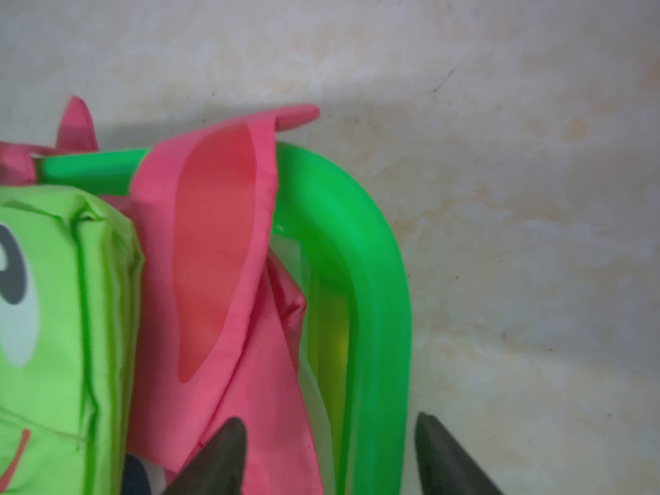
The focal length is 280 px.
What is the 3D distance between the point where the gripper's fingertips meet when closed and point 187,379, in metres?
0.063

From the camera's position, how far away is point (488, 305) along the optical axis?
15.9 centimetres

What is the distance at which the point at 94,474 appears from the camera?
100 mm

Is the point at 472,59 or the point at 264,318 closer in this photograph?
the point at 264,318

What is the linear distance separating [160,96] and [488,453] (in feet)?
1.167

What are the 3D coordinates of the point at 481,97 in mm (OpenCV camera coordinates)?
(96, -88, 179)

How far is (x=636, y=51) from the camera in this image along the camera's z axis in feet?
0.518

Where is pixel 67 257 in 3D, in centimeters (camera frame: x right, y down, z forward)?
(-9.2, 0.3, 9.8)

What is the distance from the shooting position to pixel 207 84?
9.69 inches

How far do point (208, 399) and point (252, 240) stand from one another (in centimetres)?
6.2

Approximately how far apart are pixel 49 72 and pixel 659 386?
570mm

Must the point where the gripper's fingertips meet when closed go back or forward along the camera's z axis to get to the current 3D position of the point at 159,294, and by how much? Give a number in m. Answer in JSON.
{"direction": "forward", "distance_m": 0.022}

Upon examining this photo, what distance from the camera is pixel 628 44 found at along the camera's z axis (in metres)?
0.160

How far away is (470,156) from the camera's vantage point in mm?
175

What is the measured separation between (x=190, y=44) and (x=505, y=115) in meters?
0.267

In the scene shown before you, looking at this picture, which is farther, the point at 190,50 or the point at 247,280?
the point at 190,50

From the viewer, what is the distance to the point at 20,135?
323 mm

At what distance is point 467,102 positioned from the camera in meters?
0.181

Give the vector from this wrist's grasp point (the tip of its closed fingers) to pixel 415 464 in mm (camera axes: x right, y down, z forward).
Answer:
(48, 63, 63)

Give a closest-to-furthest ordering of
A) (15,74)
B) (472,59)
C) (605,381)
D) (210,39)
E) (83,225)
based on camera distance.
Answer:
(83,225) < (605,381) < (472,59) < (210,39) < (15,74)

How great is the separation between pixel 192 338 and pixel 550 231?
19.0 cm

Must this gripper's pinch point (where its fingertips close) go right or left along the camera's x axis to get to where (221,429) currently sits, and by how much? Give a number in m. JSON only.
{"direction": "left", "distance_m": 0.034}

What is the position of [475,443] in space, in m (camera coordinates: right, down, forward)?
(0.081, 0.102, 0.149)

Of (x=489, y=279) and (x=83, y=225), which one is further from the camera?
(x=489, y=279)

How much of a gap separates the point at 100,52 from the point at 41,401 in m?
0.338

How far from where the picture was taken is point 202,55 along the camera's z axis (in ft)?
0.830

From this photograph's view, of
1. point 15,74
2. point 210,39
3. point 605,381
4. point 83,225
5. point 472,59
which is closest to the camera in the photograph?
point 83,225
